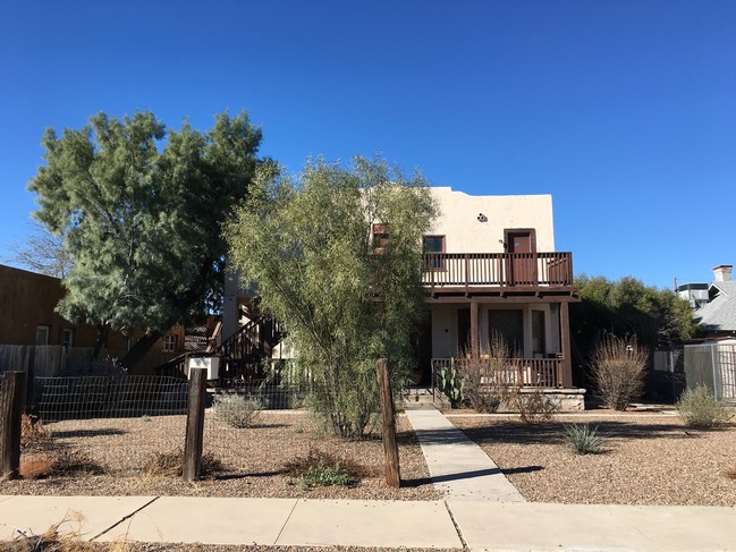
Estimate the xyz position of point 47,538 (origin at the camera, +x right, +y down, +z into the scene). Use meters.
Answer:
(-2.85, 2.34, 5.41)

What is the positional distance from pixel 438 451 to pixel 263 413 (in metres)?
7.24

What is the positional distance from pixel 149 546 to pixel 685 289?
42.0m

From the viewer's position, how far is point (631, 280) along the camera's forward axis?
88.5 ft

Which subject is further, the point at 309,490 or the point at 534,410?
the point at 534,410

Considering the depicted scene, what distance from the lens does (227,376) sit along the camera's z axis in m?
18.8

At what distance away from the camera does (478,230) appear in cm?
2148

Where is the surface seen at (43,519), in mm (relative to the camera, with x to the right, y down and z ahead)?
(-3329, 2502, 6258)

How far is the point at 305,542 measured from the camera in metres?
5.59

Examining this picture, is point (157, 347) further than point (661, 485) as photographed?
Yes

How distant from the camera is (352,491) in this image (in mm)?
7371

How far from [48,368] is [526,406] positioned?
12.6m

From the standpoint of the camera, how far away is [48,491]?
7.47 meters

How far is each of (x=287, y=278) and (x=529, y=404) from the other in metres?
7.18

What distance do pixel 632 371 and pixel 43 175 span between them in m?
18.9

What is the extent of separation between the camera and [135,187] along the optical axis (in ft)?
61.1

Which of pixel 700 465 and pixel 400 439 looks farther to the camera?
pixel 400 439

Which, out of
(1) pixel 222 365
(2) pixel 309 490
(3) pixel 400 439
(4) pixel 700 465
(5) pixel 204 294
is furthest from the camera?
(5) pixel 204 294

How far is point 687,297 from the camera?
39094mm

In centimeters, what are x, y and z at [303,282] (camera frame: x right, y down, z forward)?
(-111, 12, 1046)

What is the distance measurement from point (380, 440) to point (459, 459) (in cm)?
215

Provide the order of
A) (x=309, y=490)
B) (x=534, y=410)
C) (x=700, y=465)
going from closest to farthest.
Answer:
(x=309, y=490) → (x=700, y=465) → (x=534, y=410)

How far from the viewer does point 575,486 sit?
7.66 metres
